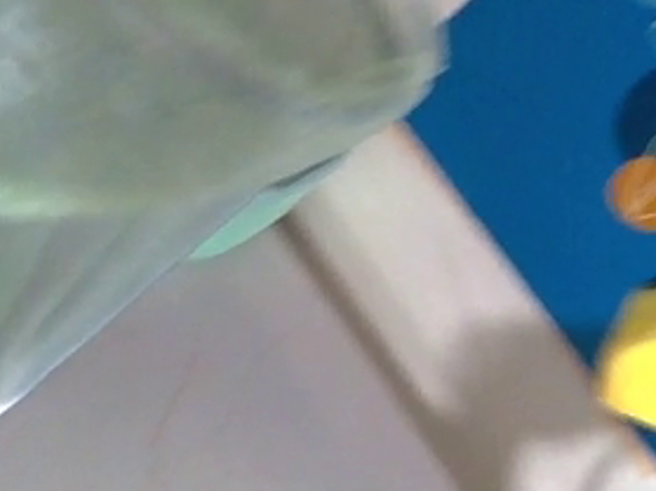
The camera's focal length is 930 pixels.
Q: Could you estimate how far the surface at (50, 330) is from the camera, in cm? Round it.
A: 40 cm
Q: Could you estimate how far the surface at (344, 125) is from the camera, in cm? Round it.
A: 34 cm
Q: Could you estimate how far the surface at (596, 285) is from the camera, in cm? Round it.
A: 77 cm
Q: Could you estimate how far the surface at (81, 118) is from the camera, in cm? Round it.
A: 28 cm
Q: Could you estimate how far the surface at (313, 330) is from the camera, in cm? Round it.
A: 77 cm
